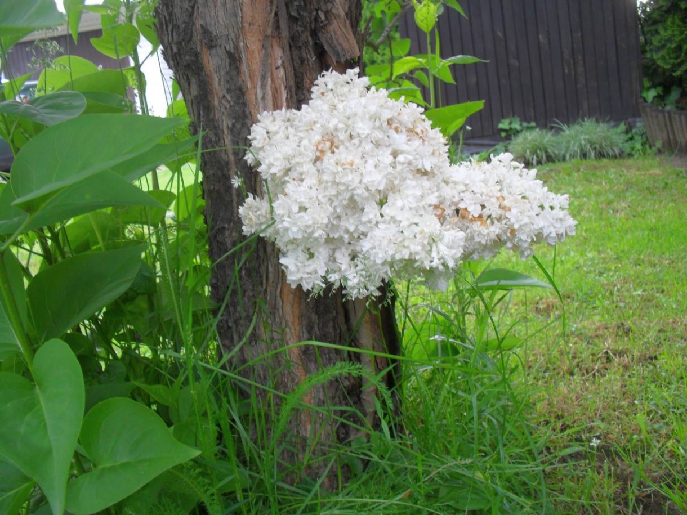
Checking the heart-shaped green leaf at <81, 152> against the green stem at <430, 72>, the farther from the camera turns out to be the green stem.
The spot at <432, 277> appears at a camera distance of 663 mm.
Along the camera's viewing axis, the spot at <596, 395> is 926 mm out.
Of the spot at <65, 271> and the spot at <568, 411>, the camera is closer to the spot at <65, 271>.
The green stem at <430, 72> lies at a distance from the heart-shaped green leaf at <81, 152> of about 415 mm.
The real-world distance between the spot at <432, 277> and the spot at <568, 411> is approximately 304 mm.
